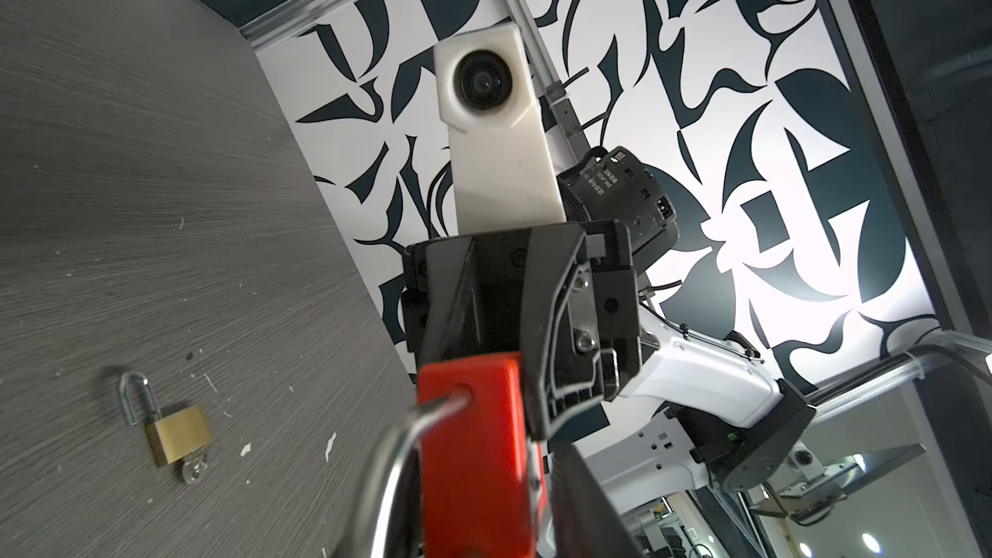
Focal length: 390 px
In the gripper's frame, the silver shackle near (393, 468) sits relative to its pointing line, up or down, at 2.5 centimetres up.
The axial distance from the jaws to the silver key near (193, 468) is 11.4 centimetres.
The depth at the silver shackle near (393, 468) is 6.7 centimetres.
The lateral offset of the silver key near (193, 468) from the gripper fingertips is 19.3 centimetres to the left.
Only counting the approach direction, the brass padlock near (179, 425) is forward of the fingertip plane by 12.3 centimetres.
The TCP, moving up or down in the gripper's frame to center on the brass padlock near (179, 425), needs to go 12.9 centimetres down.
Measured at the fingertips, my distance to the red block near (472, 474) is 1.9 centimetres.
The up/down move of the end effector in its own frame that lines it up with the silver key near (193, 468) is 15.6 centimetres down.
